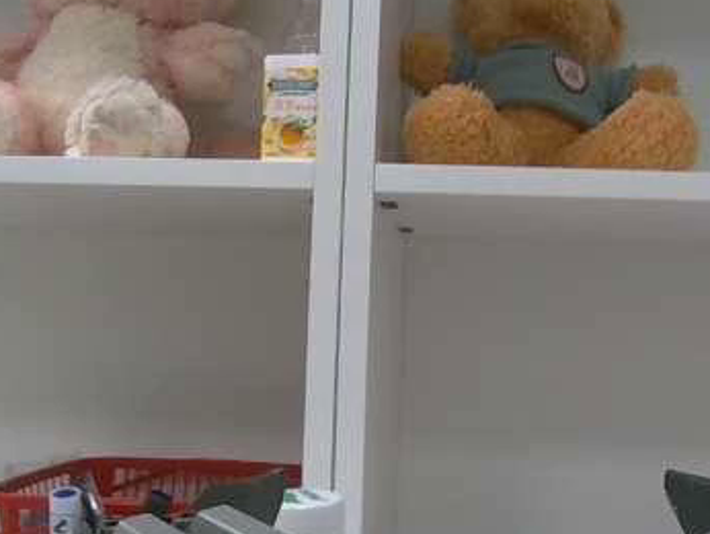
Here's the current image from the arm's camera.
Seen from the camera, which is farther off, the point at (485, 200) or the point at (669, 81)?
point at (669, 81)
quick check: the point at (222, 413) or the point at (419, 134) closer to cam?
point at (419, 134)
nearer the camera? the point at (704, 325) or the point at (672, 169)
point at (672, 169)
